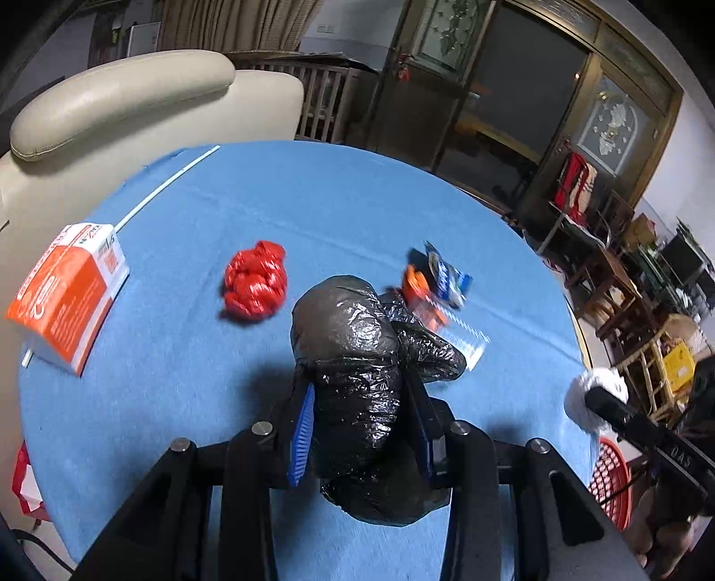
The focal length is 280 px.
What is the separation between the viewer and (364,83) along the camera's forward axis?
1539mm

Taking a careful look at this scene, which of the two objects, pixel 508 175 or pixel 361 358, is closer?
pixel 361 358

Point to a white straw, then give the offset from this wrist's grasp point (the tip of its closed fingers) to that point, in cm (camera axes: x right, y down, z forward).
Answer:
(168,186), offset (-31.5, -23.7, 21.5)

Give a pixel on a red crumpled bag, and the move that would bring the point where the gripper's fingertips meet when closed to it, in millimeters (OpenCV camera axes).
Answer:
(256, 286), offset (-81, -51, 81)

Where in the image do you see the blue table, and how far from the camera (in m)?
(313, 197), 0.397 m

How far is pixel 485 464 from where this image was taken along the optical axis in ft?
0.183

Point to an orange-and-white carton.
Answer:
[67,300]

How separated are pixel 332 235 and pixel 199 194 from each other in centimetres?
22.9

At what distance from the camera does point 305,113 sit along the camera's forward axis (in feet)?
5.528

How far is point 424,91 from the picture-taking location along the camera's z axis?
1.485 m

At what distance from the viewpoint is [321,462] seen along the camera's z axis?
0.091 metres

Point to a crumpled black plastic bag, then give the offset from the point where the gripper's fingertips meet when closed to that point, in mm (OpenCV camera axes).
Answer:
(353,358), offset (-1, -17, -39)

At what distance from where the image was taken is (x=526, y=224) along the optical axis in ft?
7.349

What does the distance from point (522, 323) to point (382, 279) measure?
19.9cm

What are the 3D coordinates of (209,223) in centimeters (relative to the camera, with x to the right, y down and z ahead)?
(-19.0, -10.7, 30.6)

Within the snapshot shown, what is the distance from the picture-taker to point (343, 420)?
90 mm

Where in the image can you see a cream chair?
(116, 103)

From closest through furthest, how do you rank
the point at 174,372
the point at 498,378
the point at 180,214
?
the point at 174,372
the point at 498,378
the point at 180,214

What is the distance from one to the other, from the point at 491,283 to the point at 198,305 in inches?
14.42

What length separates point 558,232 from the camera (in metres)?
2.036

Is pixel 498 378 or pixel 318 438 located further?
pixel 498 378

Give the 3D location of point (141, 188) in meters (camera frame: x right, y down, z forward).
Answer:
(-0.364, -0.201, 0.325)

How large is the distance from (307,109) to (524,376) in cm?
217.0
